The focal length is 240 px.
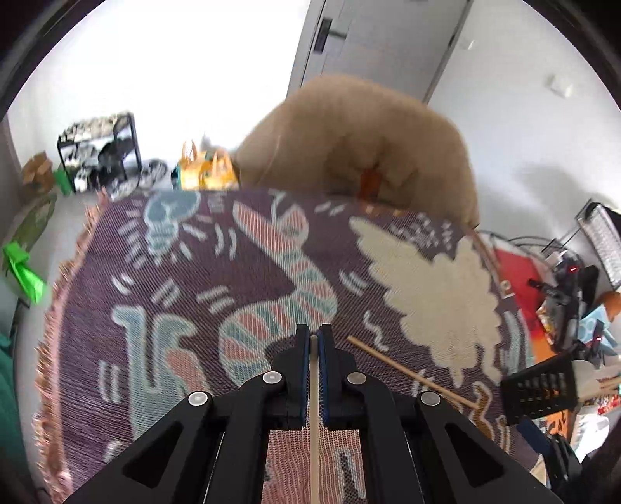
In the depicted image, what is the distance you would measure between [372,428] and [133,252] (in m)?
0.285

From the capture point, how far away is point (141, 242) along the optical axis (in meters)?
0.230

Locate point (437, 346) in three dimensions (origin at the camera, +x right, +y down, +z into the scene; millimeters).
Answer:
(148, 90, 244)

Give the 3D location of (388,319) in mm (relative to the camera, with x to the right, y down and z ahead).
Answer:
(84, 55, 251)

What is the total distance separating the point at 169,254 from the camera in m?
0.232

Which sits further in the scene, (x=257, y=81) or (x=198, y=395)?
(x=257, y=81)

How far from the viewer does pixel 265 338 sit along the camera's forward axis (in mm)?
209

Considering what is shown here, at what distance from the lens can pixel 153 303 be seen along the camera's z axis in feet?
0.649

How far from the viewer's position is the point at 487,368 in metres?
0.238

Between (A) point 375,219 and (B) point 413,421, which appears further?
(A) point 375,219

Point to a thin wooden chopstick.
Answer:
[313, 418]

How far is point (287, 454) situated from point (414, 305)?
8.50 inches

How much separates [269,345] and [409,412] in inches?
6.29

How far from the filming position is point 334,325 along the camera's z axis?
0.765 ft

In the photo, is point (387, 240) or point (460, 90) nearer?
point (387, 240)

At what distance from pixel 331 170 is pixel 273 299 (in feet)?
1.120

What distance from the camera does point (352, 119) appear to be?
16.25 inches

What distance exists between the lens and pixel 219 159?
1.029 m
